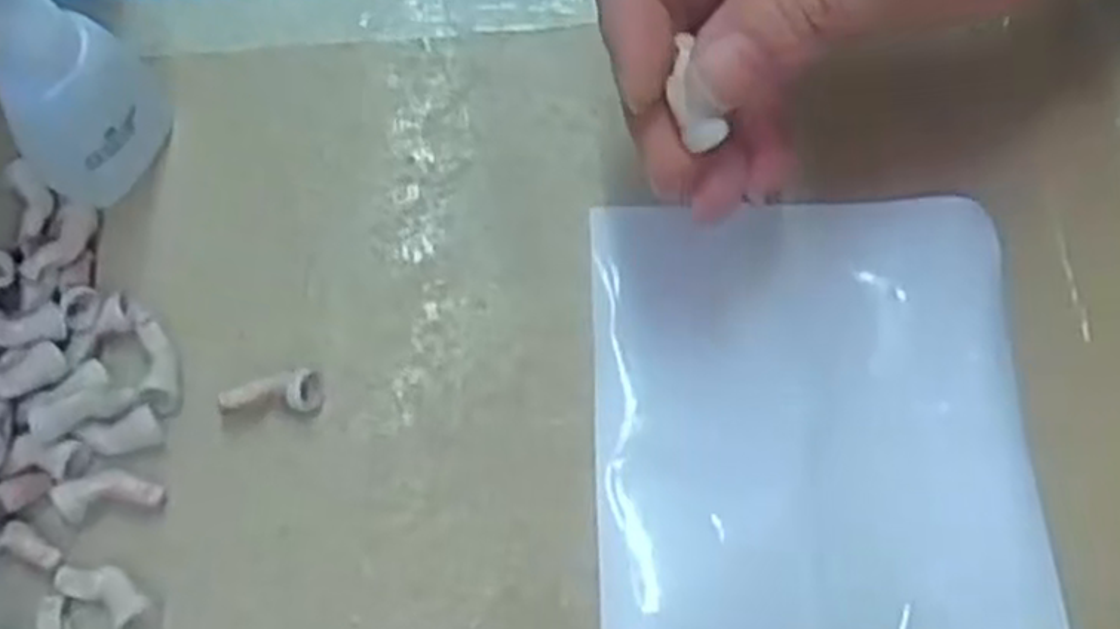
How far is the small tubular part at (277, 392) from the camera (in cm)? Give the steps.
Endpoints: (219, 394), (323, 394)
True size ~ 2.4 cm
Size in pixels = 323 - 219 = 104 px
Focal length ~ 1110 px
Distance = focal length * true size / size in pixels = 1110 * 2.4 / 104 = 25.6 cm
